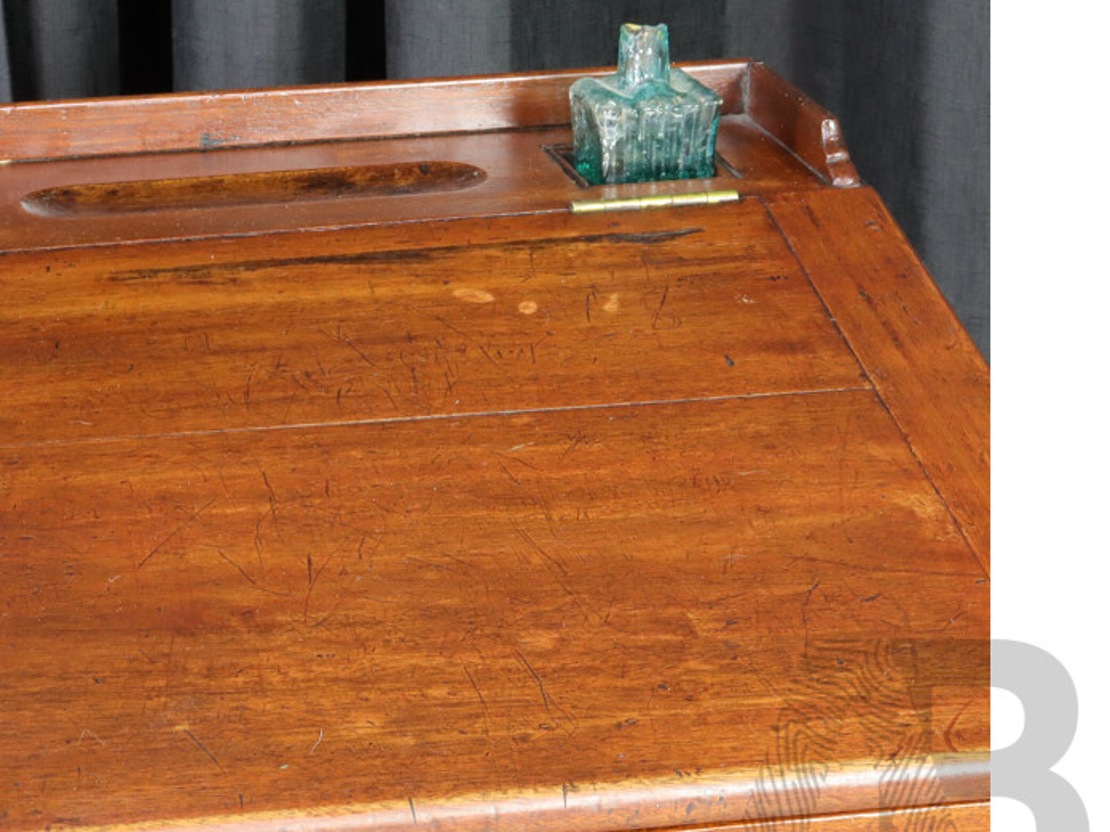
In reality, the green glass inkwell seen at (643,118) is 0.07 metres wide.
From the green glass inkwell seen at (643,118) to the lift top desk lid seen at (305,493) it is 0.28 metres.
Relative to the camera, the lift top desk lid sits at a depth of 1.11 metres.
